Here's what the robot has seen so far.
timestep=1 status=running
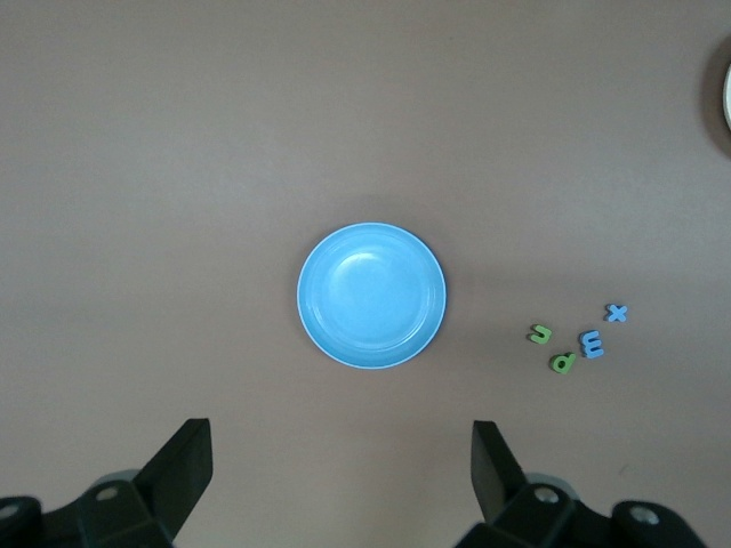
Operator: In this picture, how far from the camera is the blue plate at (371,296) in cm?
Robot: Approx. 61.3 cm
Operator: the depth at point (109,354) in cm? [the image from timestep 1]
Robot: Approx. 63.6 cm
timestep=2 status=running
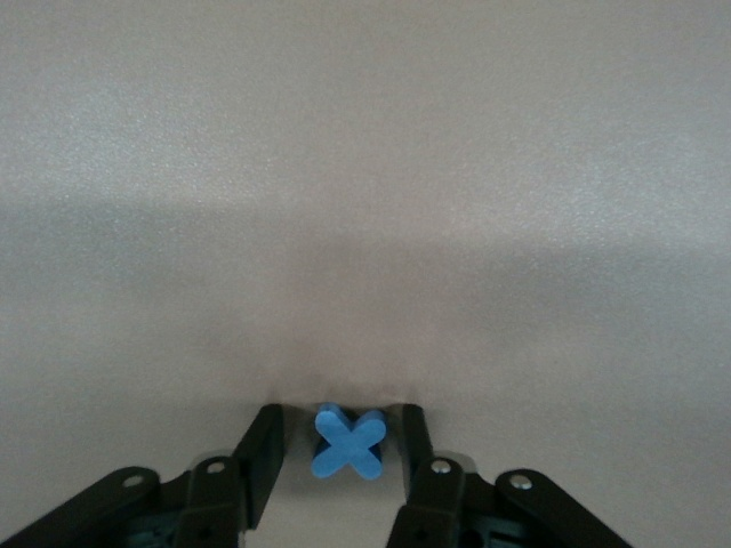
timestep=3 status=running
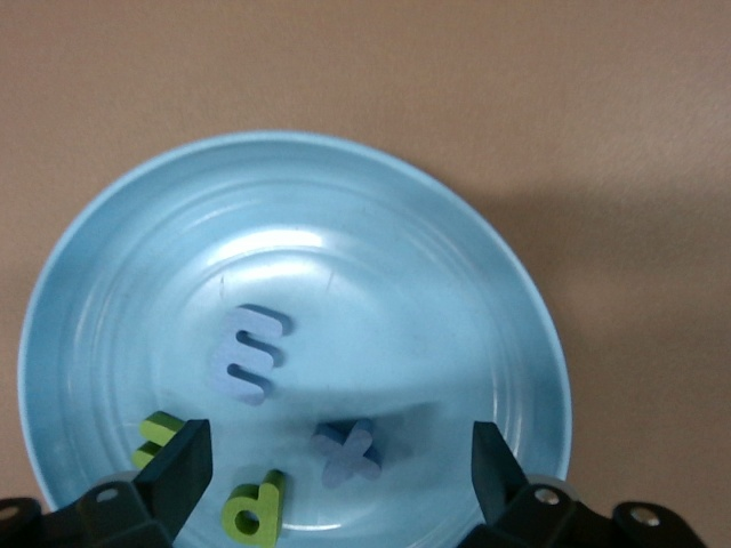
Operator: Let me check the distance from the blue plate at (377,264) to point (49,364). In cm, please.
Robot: Approx. 13.1 cm
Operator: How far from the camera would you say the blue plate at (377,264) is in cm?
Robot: Approx. 16.4 cm
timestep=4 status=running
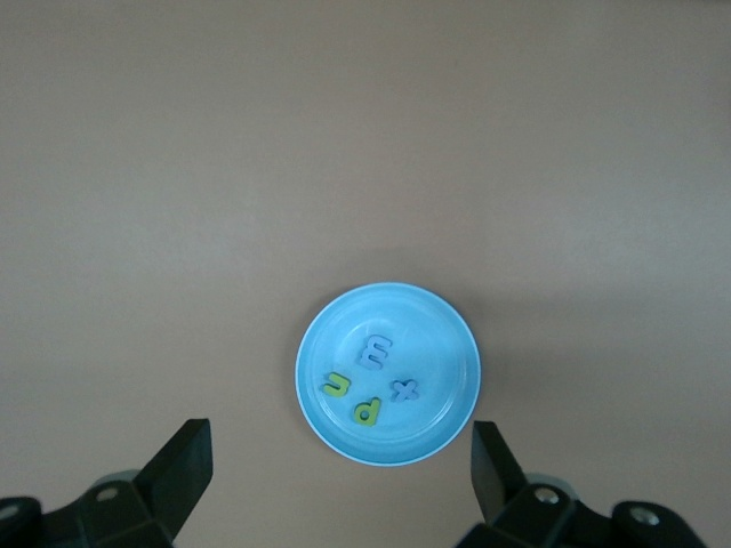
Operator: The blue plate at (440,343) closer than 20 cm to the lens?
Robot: No
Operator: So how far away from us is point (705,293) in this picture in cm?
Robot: Approx. 51.3 cm
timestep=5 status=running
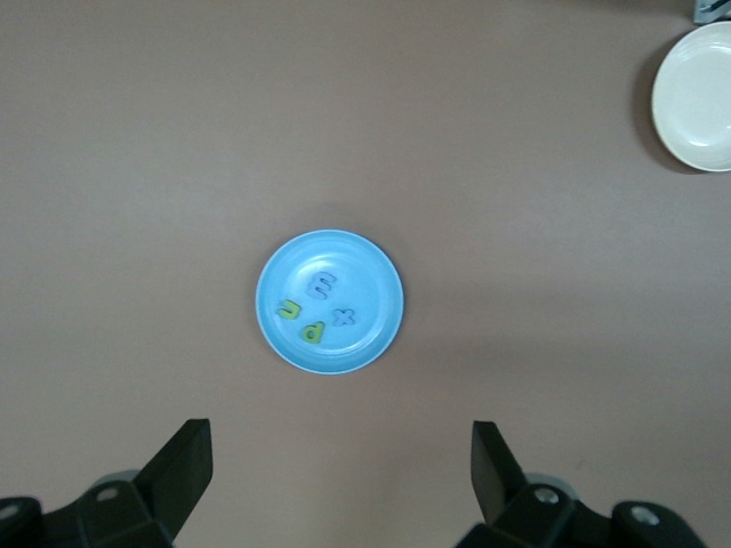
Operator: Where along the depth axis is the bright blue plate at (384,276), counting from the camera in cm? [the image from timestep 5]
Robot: Approx. 61.4 cm
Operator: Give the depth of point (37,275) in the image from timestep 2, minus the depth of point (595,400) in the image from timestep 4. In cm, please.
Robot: -36.1 cm
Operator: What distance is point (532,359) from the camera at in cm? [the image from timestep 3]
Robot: Approx. 14.6 cm
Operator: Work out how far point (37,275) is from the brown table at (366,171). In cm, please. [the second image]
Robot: Approx. 11.7 cm
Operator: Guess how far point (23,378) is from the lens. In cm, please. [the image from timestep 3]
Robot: Approx. 16.3 cm
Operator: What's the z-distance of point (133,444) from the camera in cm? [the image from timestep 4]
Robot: Approx. 49.0 cm
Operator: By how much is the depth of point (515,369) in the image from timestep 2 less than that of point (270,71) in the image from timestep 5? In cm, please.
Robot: 44.5 cm
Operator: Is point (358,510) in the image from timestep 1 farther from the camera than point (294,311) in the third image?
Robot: Yes
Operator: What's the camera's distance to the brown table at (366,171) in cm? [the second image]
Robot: Approx. 14.5 cm
